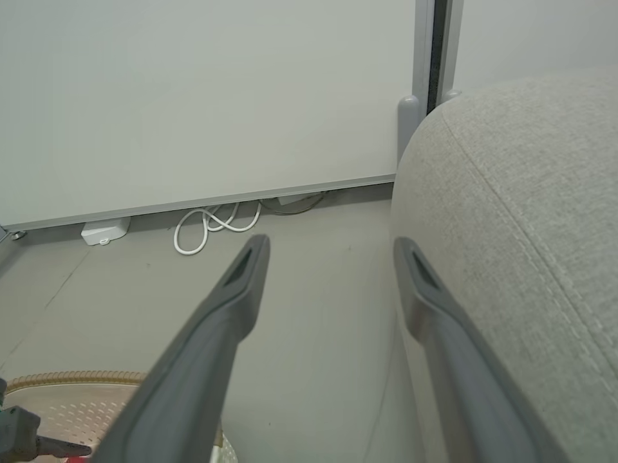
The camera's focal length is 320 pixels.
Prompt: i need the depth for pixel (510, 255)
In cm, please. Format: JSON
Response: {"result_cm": 14.7}

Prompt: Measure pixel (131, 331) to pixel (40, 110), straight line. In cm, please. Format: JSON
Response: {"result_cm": 42.7}

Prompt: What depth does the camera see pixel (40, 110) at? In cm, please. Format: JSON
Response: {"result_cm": 57.9}

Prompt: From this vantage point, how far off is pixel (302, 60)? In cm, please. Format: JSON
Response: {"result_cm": 52.1}

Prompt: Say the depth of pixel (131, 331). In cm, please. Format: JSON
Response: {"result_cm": 57.1}

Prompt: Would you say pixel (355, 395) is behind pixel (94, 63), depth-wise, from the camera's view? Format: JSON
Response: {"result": false}

